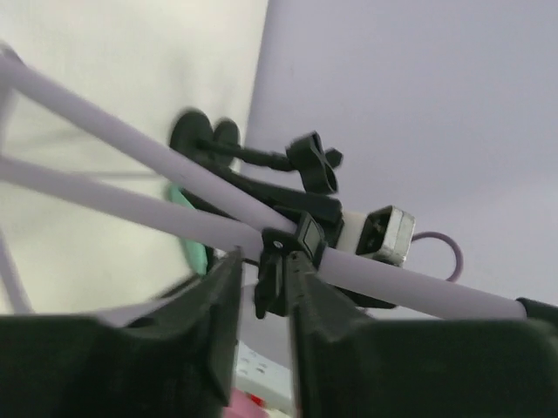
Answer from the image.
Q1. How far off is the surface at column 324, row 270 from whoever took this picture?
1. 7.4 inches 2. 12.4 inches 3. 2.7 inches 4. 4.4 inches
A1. 1.

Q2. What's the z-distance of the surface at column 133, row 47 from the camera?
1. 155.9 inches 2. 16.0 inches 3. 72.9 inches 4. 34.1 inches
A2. 2.

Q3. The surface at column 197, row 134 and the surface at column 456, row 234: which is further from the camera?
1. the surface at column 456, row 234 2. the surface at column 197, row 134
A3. 1.

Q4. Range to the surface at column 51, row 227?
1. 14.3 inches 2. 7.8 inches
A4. 1.

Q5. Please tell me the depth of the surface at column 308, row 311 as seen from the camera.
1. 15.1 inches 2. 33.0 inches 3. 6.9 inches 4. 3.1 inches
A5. 4.

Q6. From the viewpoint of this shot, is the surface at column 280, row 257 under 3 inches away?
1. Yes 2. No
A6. 2.

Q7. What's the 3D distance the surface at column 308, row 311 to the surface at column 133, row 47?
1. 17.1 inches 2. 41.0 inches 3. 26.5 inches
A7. 1.

